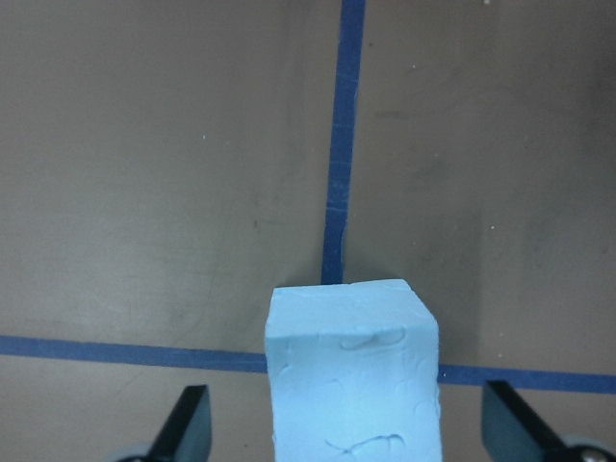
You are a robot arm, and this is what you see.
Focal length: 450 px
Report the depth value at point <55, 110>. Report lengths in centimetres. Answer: Roughly 19cm
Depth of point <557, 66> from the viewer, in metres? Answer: Roughly 0.19m
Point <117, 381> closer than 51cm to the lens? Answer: Yes
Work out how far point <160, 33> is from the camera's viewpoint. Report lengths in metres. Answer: Roughly 0.19m
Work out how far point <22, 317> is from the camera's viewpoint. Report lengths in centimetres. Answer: Roughly 21cm
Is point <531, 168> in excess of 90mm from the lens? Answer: Yes
